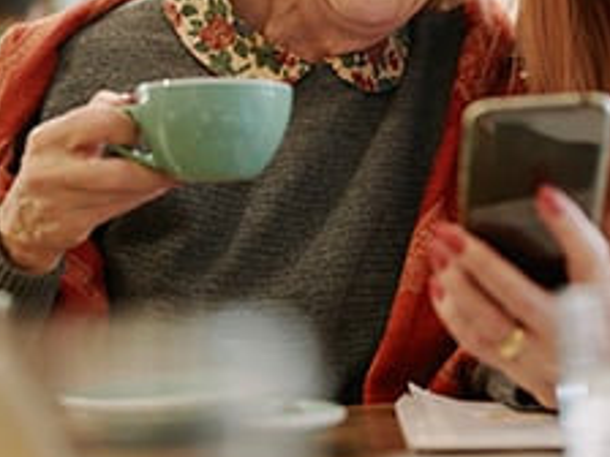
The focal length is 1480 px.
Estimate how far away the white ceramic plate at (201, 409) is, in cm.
85.3
